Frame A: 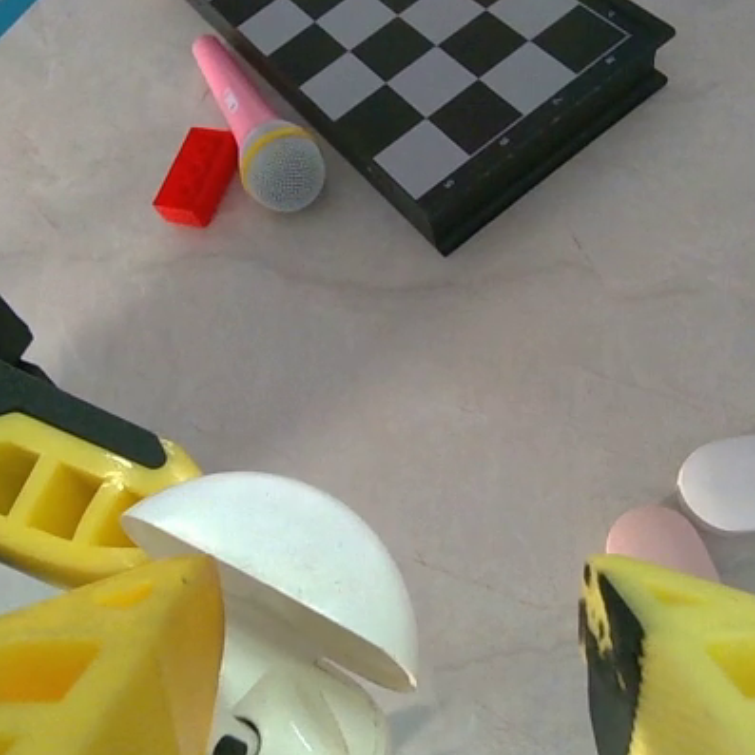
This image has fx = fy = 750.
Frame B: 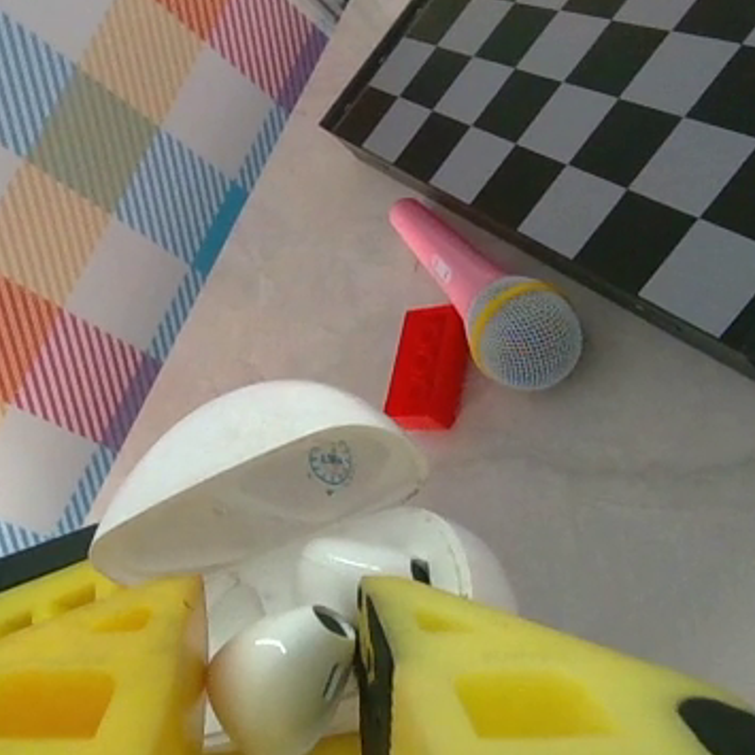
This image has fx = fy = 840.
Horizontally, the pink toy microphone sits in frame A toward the left.
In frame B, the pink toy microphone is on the right.
